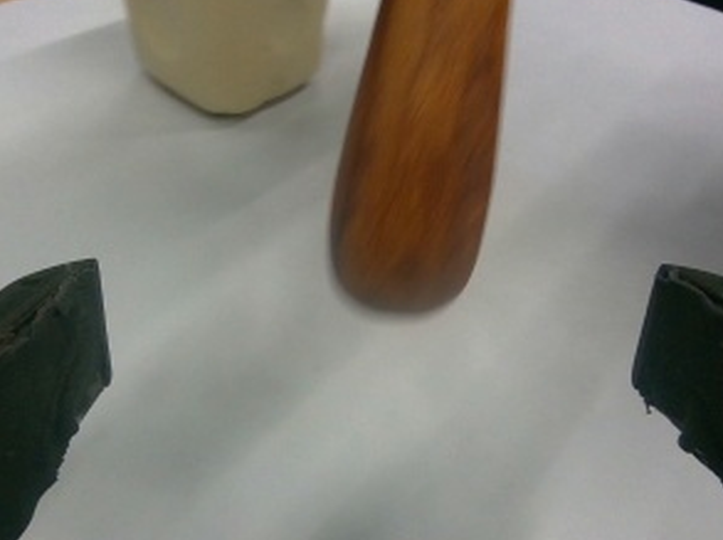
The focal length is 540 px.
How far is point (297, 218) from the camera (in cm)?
23.9
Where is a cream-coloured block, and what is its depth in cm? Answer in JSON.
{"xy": [225, 28], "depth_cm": 23.6}
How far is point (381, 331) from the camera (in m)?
0.204
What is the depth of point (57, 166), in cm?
24.8
